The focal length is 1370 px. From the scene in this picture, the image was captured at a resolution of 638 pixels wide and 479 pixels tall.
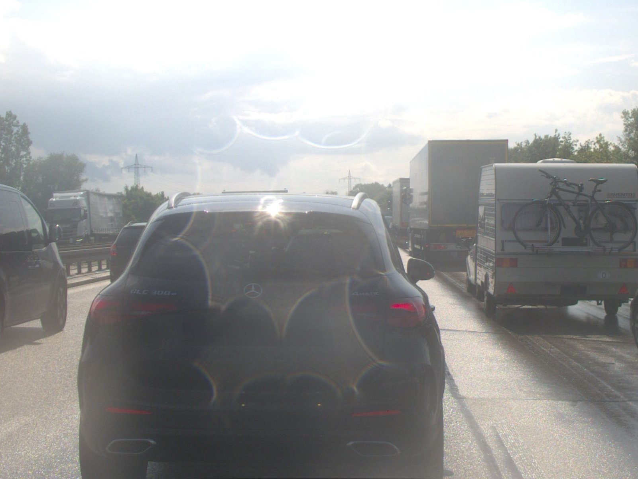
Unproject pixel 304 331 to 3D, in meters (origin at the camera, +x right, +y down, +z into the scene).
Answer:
(-0.07, 0.42, 6.32)

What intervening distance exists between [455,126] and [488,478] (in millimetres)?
36085

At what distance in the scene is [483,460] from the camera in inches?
340

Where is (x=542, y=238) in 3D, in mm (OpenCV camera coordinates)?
(3264, -19, 19957)

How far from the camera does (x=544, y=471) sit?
27.3 ft

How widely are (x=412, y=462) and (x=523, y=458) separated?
8.97 feet

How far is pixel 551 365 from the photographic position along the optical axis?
19893 millimetres

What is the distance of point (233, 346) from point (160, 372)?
0.36 meters

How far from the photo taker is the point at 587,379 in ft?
65.3

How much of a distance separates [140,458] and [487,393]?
6.01 metres

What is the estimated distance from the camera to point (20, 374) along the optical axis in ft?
43.8

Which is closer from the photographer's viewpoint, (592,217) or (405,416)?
(405,416)

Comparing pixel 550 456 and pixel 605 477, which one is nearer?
pixel 605 477

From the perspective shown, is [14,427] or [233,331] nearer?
[233,331]

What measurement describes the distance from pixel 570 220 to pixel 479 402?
29.2 feet

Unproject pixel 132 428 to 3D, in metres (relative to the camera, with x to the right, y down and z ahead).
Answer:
(-0.86, 0.86, 6.28)

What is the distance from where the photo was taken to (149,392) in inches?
245

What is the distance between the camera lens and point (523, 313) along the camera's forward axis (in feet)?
65.9

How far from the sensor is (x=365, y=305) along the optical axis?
21.0 feet

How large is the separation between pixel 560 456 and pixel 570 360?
11.3 metres

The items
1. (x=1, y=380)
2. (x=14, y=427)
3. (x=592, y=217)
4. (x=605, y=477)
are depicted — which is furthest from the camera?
(x=592, y=217)

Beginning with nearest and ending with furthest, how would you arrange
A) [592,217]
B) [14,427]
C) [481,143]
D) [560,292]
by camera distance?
[14,427]
[560,292]
[592,217]
[481,143]

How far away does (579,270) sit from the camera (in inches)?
784
